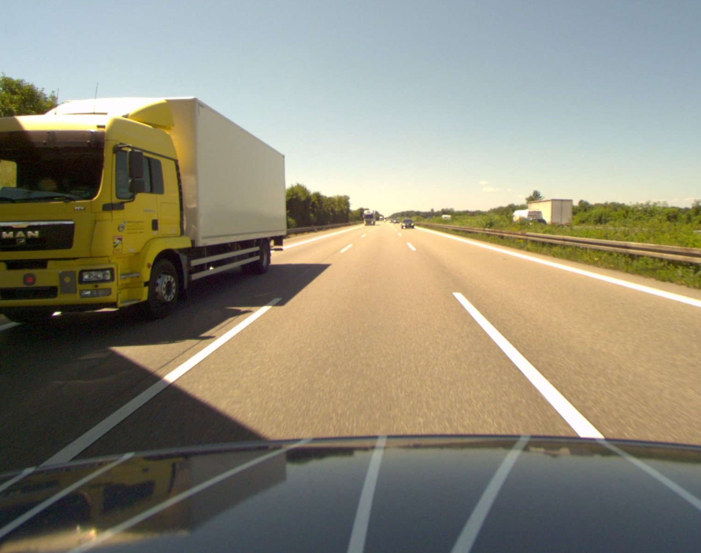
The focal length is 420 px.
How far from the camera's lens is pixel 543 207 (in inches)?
1976

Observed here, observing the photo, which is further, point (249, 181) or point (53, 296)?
point (249, 181)

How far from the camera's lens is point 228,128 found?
9.72 m

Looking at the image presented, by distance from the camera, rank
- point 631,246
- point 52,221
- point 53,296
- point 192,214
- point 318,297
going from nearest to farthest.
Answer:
point 52,221, point 53,296, point 192,214, point 318,297, point 631,246

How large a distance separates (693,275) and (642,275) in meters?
1.03

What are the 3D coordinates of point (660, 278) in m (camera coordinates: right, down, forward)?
(6.75, 0.05, 8.74)

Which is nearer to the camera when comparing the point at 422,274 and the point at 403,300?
the point at 403,300

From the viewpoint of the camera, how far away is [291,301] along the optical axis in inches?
349

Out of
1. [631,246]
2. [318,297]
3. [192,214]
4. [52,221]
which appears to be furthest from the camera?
[631,246]

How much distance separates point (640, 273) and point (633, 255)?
0.86m

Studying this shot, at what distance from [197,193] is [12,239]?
294 cm

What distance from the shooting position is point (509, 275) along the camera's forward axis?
1122 centimetres

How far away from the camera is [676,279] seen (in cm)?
852

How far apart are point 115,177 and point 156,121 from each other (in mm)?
1877

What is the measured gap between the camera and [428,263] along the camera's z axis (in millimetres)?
15008

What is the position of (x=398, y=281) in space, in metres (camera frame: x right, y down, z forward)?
(1.26, 0.08, 10.99)

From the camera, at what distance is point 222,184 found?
9414 mm

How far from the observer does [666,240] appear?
10977 millimetres

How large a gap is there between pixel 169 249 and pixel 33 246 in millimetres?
1804

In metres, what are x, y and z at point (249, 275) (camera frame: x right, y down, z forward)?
(-2.96, -0.08, 12.81)

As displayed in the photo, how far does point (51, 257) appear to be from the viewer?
20.6 ft

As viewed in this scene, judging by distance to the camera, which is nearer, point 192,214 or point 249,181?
point 192,214

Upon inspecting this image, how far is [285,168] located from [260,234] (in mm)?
4033
